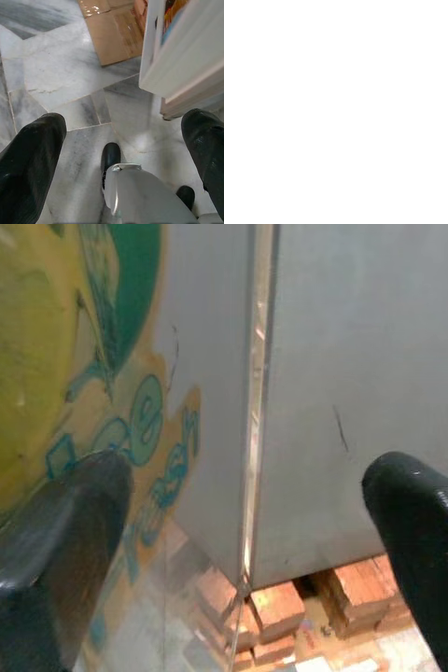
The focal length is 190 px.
[request] Along the viewing direction, how far away is the marble floor located at column 32, row 89 in cm?
[reply] 70.4
[request] Along the viewing direction, how far away is the point at column 96, row 110 in cm?
[reply] 69.6
[request] Along the viewing direction, how far away is the point at column 102, row 48 in cm?
[reply] 74.9
[request] Along the viewing direction, how far away is the point at column 92, row 122 in cm?
[reply] 68.5
[request] Along the viewing direction, how far away is the point at column 99, row 106 in cm?
[reply] 70.0
